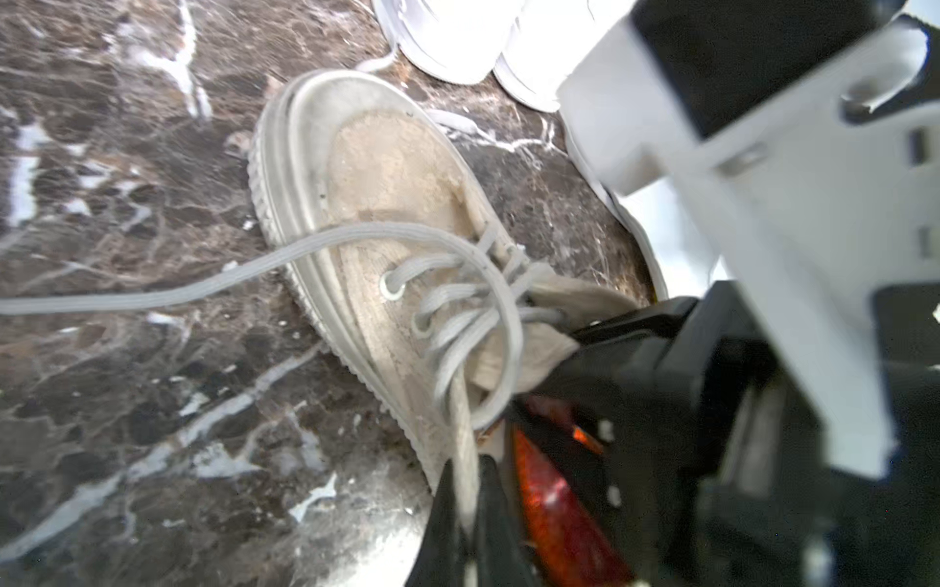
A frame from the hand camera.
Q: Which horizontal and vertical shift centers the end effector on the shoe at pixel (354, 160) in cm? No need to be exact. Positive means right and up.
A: [-4, 7]
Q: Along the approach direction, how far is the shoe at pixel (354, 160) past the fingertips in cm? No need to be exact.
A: 6
